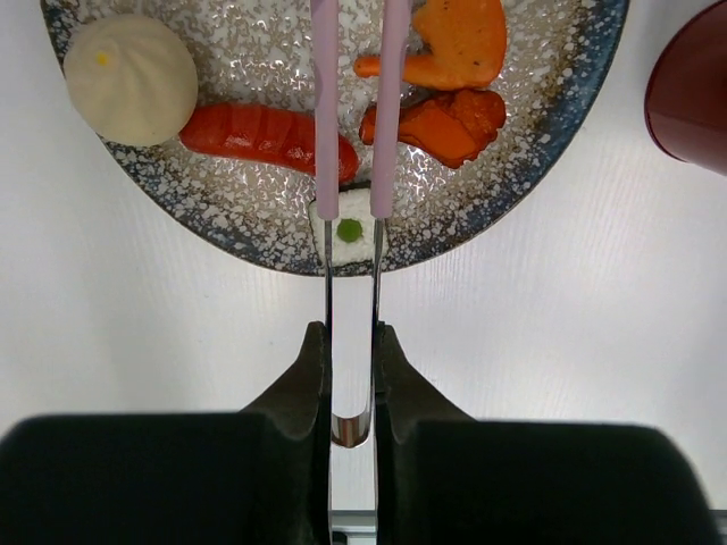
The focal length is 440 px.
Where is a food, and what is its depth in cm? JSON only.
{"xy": [130, 70], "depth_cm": 18.9}
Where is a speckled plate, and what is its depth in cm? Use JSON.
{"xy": [245, 207], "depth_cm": 26.3}
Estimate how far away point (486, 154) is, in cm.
24.9
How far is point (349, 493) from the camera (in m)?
0.409
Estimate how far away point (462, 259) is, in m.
0.290
